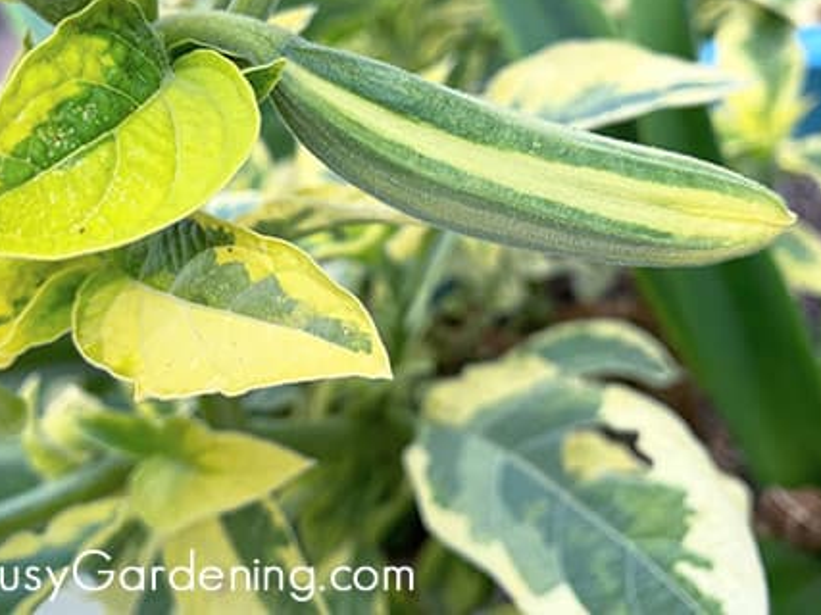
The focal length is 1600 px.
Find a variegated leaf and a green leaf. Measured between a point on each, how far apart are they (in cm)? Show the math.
Variegated leaf: pixel (223, 314), depth ~ 26.1 cm
Green leaf: pixel (733, 287), depth ~ 43.3 cm
Gap across the image ~ 12.0 cm
Depth gap = 43.3 - 26.1 = 17.2 cm
Straight-line distance = sqrt(gap across the image**2 + depth gap**2) = sqrt(12.0**2 + 17.2**2) = 21.0 cm
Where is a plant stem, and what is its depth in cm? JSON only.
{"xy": [16, 512], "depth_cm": 35.3}
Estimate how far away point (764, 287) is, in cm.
43.2
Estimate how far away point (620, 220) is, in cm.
24.3
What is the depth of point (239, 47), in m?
0.269
